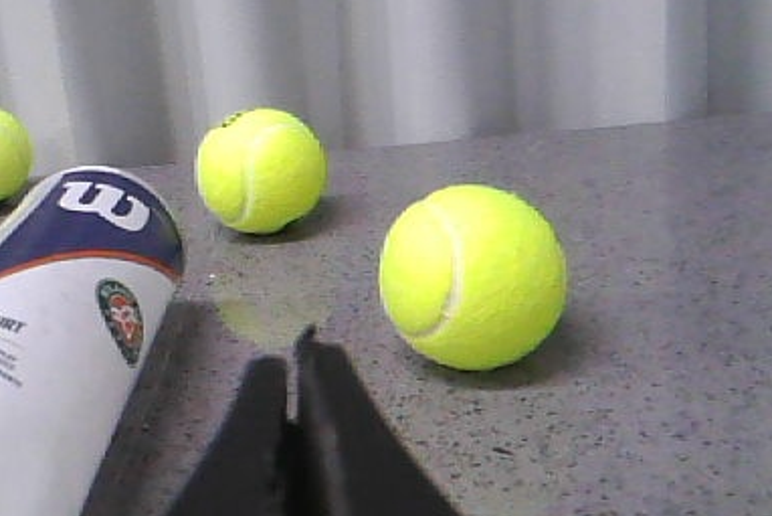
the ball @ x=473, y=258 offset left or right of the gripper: right by 6 cm
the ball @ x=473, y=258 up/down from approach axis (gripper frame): down by 8 cm
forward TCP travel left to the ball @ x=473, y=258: 20 cm
